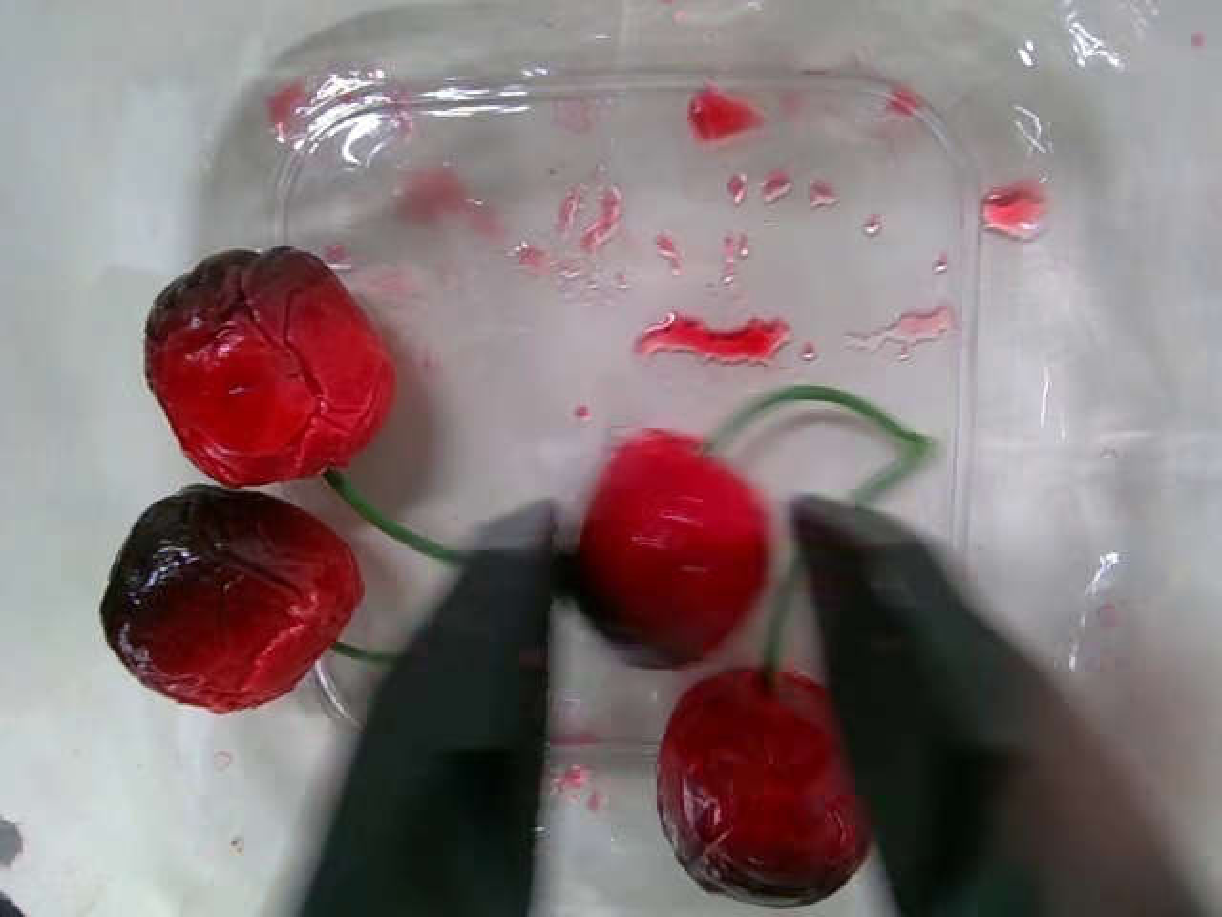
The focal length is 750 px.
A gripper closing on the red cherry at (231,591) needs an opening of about 30 millimetres.
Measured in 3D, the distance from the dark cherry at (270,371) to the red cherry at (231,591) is 30 millimetres.
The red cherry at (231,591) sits 97 millimetres from the camera.
